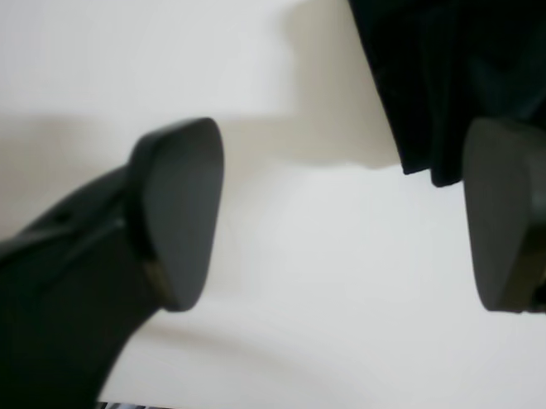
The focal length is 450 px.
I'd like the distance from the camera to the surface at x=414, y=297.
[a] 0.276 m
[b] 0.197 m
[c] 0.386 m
[b]
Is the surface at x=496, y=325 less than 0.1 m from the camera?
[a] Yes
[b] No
[b]
